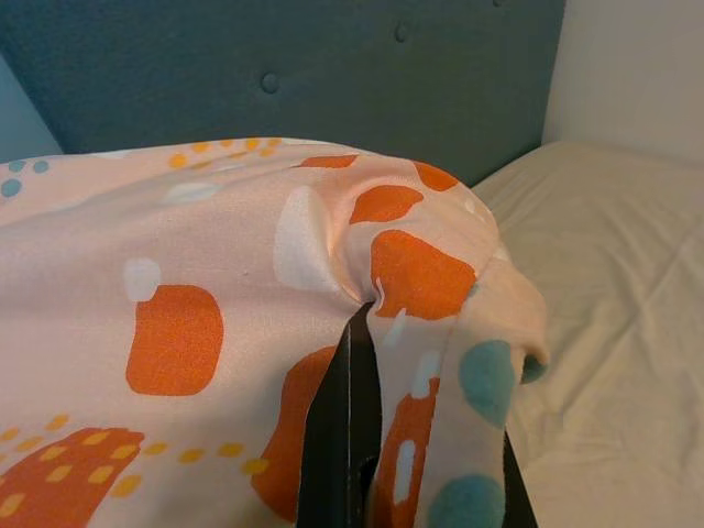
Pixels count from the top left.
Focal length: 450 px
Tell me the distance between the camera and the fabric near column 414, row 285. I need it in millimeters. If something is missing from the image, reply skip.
Its depth is about 80mm.

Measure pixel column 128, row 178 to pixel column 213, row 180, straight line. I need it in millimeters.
Around 33mm, point to point.

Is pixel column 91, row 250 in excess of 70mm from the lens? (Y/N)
Y

